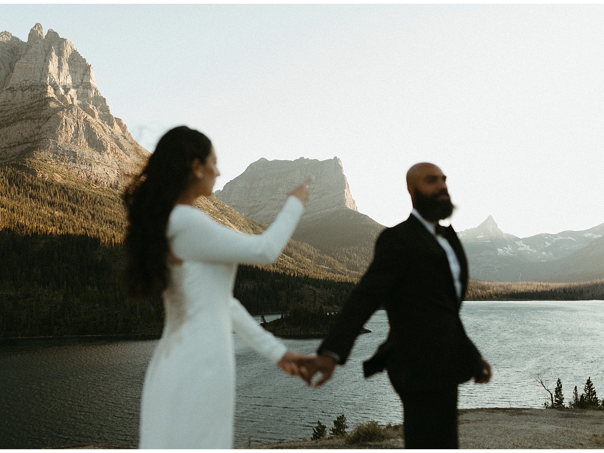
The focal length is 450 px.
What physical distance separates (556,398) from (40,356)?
73.8 m

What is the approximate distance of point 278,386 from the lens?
54539mm

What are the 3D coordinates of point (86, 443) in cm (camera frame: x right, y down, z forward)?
(-1729, 1738, 3562)

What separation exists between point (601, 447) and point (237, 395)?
42138 millimetres

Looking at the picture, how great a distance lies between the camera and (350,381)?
5848 cm

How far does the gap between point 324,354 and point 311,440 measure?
57.2 ft

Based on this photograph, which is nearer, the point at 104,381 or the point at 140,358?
the point at 104,381

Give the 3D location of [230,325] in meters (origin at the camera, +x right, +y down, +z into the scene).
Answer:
(-0.42, 0.58, 2.64)

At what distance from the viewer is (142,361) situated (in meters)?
66.8

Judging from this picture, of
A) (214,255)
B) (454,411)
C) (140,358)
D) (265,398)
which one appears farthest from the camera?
(140,358)

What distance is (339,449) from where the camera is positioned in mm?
13444

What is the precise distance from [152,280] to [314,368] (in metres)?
1.17

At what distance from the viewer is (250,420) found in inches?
1584

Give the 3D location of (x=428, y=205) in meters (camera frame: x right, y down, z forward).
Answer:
(0.92, -0.15, 3.32)

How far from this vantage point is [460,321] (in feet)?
10.2

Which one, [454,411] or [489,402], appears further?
[489,402]

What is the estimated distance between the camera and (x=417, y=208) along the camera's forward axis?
334 centimetres

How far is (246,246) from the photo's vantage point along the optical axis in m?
2.34

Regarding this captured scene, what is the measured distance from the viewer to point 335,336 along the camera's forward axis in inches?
120

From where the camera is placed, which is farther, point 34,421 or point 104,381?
point 104,381

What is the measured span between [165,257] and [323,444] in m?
14.4

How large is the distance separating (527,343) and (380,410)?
4881 centimetres

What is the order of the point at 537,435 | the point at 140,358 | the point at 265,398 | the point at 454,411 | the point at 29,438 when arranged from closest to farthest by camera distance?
the point at 454,411 → the point at 537,435 → the point at 29,438 → the point at 265,398 → the point at 140,358
